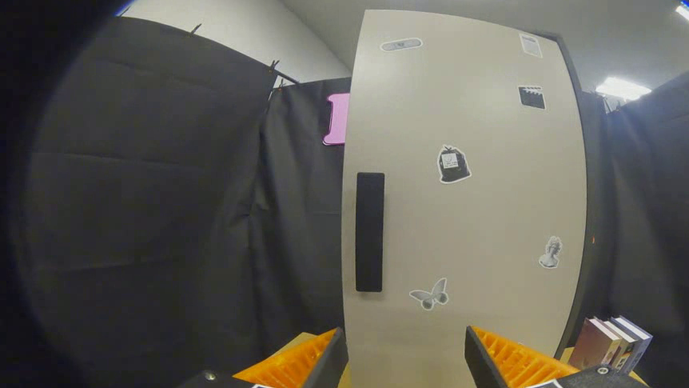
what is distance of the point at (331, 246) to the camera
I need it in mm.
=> 1022 millimeters
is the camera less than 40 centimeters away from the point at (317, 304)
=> no
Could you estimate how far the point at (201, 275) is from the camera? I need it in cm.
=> 87.7 centimeters
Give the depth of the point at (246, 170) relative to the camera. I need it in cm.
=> 115.5 centimeters
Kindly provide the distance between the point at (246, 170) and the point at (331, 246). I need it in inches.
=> 21.9 inches
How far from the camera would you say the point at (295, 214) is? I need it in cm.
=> 108.3 centimeters
